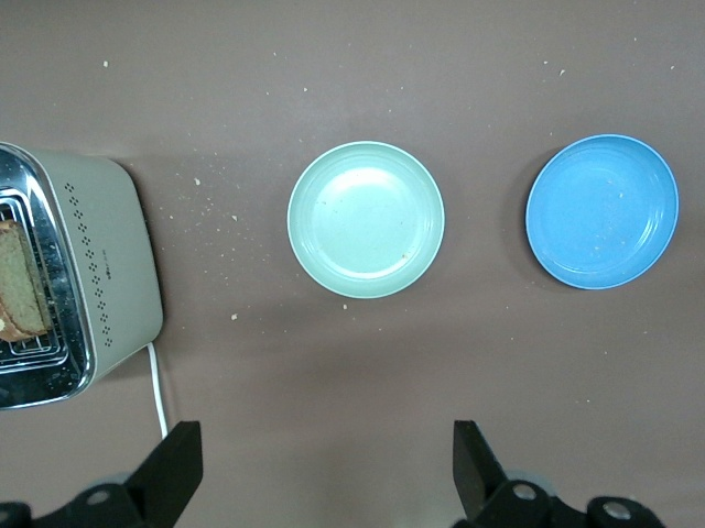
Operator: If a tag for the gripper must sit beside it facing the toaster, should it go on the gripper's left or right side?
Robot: left
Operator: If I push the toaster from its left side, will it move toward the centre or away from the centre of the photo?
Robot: toward the centre
